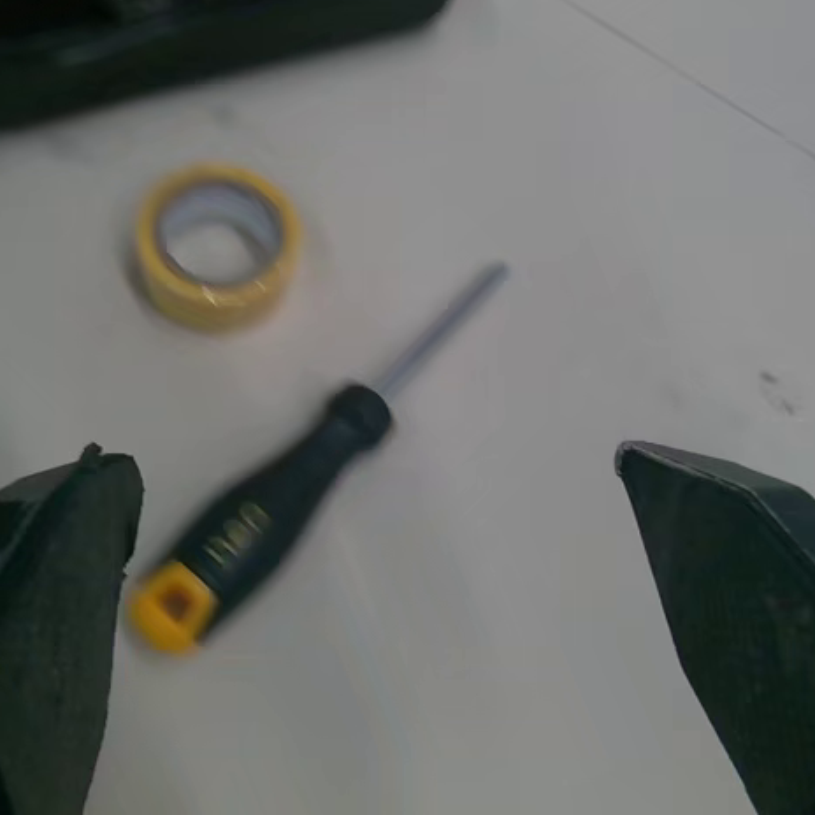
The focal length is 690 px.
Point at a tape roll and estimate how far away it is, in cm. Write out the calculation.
Location: (204, 195)
Edge pixels: (218, 165), (218, 329)
Size in pixels = 329 - 165 = 164 px
Real size ~ 4.7 cm
Distance from the camera = focal length * real size / size in pixels = 690 * 4.7 / 164 = 19.8 cm
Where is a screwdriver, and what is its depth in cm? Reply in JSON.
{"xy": [243, 534], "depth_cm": 15.8}
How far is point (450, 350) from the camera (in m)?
0.202
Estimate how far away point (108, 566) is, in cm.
8.7
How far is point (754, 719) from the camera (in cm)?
7.0
